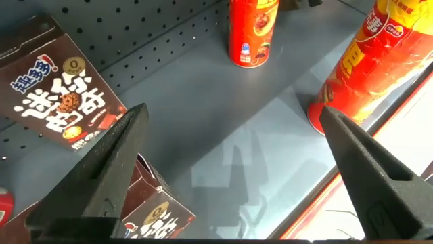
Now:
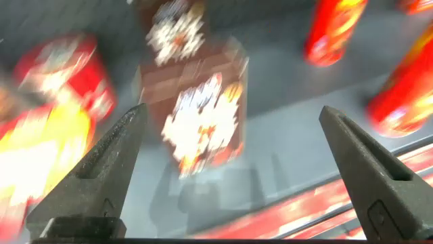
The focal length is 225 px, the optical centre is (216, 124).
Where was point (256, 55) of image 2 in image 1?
[176, 73]
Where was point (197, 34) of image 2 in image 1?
[90, 85]
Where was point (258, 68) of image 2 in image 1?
[184, 92]
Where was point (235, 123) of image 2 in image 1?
[174, 220]
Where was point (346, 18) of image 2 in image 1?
[265, 19]
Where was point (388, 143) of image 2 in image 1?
hidden
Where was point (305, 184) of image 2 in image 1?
[269, 231]
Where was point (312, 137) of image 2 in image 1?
[263, 167]
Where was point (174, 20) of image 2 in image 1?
[45, 83]
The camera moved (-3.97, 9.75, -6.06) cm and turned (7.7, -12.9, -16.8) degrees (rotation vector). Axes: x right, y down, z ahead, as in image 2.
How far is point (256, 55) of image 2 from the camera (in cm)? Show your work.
In image 1: (176, 73)
Lens distortion: small
Corrected for the turn = (176, 73) rotated by (-7.7, 12.9, 16.8) degrees = (238, 102)
Shift in y = 102 - 55 = 47 px
Pixels from centre = 102 - 124 = -22 px
Depth = (focal length * move down - pixels from centre * move ahead) / shift = (225 * 9.75 - (-22) * (-6.06)) / 47 = (2193.75 - 133.32) / 47 = 2060.43 / 47 = 43.8 cm
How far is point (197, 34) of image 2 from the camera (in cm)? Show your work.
In image 1: (90, 85)
Lens distortion: small
Corrected for the turn = (90, 85) rotated by (-7.7, 12.9, 16.8) degrees = (162, 93)
Shift in y = 93 - 34 = 59 px
Pixels from centre = 93 - 124 = -31 px
Depth = (focal length * move down - pixels from centre * move ahead) / shift = (225 * 9.75 - (-31) * (-6.06)) / 59 = (2193.75 - 187.86) / 59 = 2005.89 / 59 = 34.0 cm
